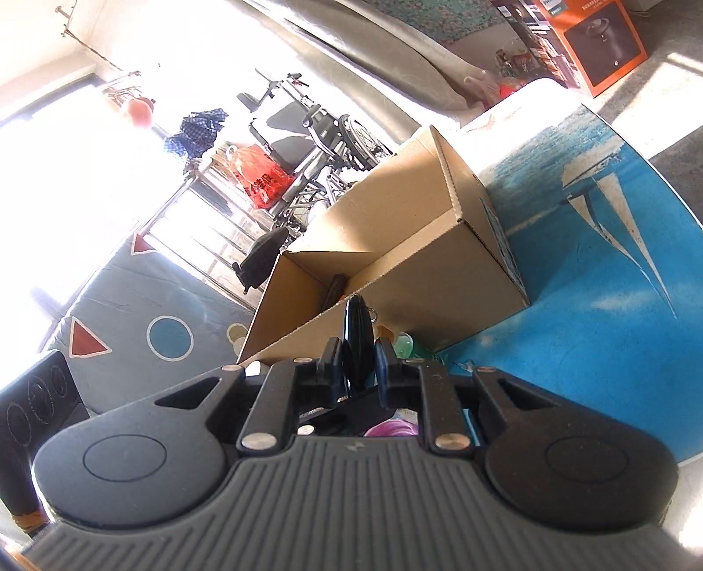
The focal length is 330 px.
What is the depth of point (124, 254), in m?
1.297
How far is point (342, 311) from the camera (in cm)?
27.4
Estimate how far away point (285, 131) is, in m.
1.792
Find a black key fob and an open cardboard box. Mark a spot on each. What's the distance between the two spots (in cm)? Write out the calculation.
Black key fob: at (358, 338), depth ≈ 12.8 cm
Open cardboard box: at (395, 245), depth ≈ 49.1 cm
Gap across the image ≈ 8.5 cm
Depth gap = 49.1 - 12.8 = 36.3 cm
Distance = √(gap across the image² + depth gap²) = √(8.5² + 36.3²) = 37.3 cm
